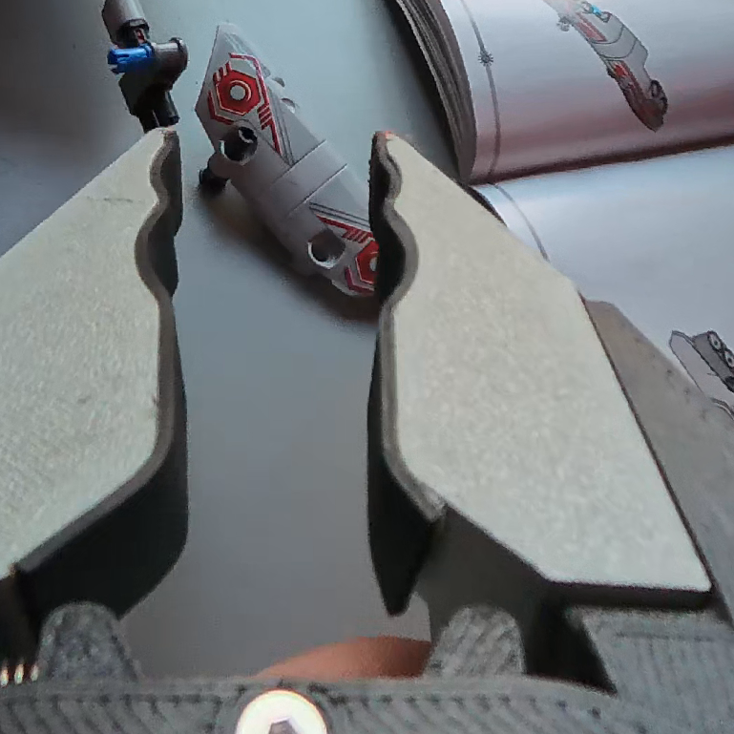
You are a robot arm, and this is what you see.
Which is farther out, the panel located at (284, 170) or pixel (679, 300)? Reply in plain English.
Comparing how far the panel located at (284, 170) and pixel (679, 300) are from the camera, the farther is pixel (679, 300).
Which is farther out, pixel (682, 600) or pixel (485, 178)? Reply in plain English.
Comparing how far pixel (682, 600) and pixel (485, 178) are from the camera, the farther is pixel (485, 178).
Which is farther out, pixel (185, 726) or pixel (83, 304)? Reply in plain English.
Comparing how far pixel (185, 726) and pixel (83, 304) are from the camera, the farther is pixel (83, 304).
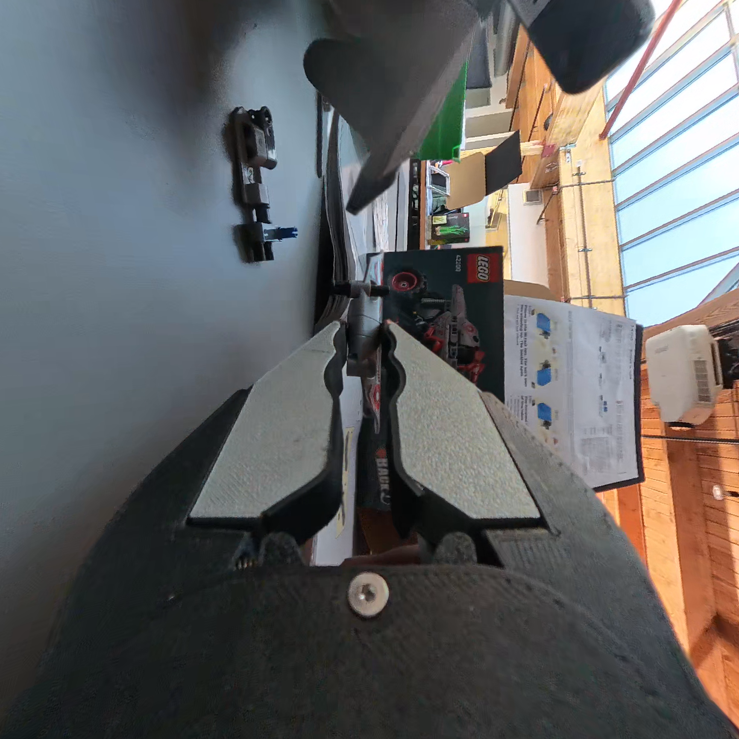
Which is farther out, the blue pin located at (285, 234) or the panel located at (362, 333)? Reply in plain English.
Comparing how far the blue pin located at (285, 234) and the panel located at (362, 333) are from the camera, the farther is the blue pin.
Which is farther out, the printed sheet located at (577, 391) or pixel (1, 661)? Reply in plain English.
Comparing how far the printed sheet located at (577, 391) and pixel (1, 661) are from the camera, the farther is the printed sheet located at (577, 391).
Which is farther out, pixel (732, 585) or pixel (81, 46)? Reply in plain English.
Comparing how far pixel (732, 585) and pixel (81, 46) are from the camera, the farther is pixel (732, 585).
